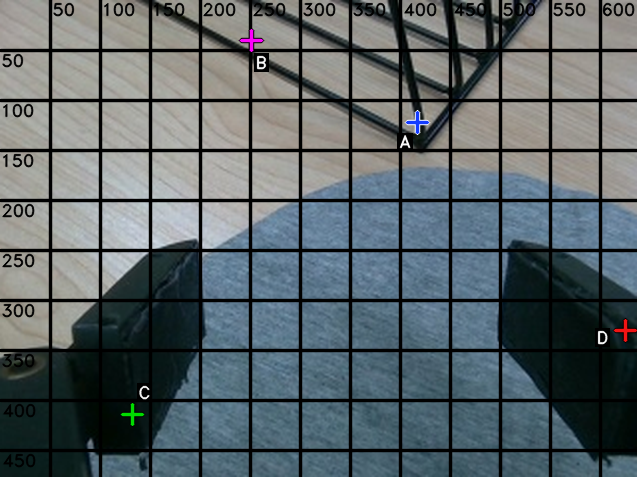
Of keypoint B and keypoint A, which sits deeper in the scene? keypoint B
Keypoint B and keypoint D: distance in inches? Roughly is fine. approximately 8 inches
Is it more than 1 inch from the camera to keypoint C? yes
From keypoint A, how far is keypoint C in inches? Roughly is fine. approximately 6 inches
